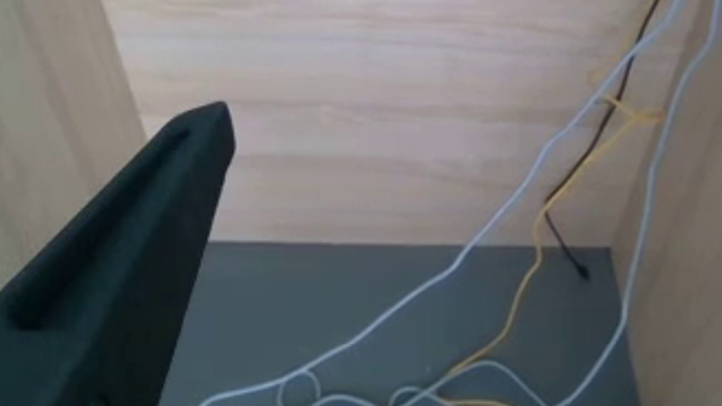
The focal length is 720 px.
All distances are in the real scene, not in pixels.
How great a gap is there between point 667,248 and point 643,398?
23.7 cm

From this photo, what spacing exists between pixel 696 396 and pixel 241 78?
698mm

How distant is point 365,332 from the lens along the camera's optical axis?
1153 mm

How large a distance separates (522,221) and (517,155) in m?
0.15

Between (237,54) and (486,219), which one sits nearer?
(237,54)

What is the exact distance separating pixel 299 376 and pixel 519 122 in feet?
1.58

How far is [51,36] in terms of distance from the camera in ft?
2.66

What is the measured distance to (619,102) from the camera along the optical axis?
982 millimetres

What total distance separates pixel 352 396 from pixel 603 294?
42.0 centimetres

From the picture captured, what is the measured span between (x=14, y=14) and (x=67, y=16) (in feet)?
0.36

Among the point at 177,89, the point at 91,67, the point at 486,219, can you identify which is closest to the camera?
the point at 91,67

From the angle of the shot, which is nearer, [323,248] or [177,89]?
[177,89]

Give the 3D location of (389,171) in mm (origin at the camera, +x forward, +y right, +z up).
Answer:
(1120, 47, 45)

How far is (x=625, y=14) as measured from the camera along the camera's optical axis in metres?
0.88

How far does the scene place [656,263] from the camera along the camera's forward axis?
3.304 feet

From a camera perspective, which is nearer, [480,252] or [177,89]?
[177,89]

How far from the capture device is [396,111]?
3.370 feet

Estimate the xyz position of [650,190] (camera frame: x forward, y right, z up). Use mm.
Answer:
(1035, 416, 14)

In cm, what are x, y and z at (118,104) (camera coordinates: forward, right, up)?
(98.2, -29.5, 12.2)

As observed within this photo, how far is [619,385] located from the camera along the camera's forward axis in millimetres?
1092

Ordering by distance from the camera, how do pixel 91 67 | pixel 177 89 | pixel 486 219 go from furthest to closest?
1. pixel 486 219
2. pixel 177 89
3. pixel 91 67

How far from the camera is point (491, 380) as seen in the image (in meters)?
1.10

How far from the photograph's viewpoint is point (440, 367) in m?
1.12
